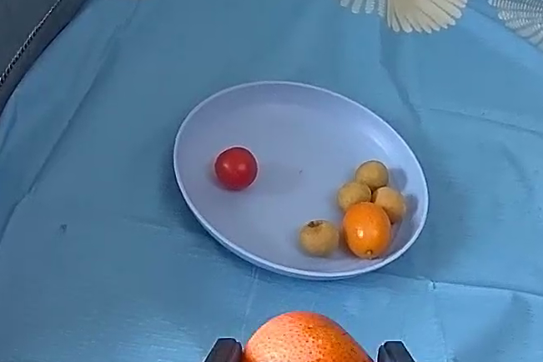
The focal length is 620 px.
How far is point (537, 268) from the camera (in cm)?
47.0
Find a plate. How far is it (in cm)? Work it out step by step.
Location: (282, 128)
Edges: (174, 147), (427, 214)
Size in pixels = sqrt((427 - 174)**2 + (214 - 147)**2) = 262 px
True size ~ 19.2 cm
Depth = focal length * true size / size in pixels = 620 * 19.2 / 262 = 45.4 cm
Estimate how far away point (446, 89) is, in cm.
59.7
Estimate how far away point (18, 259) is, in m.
0.37
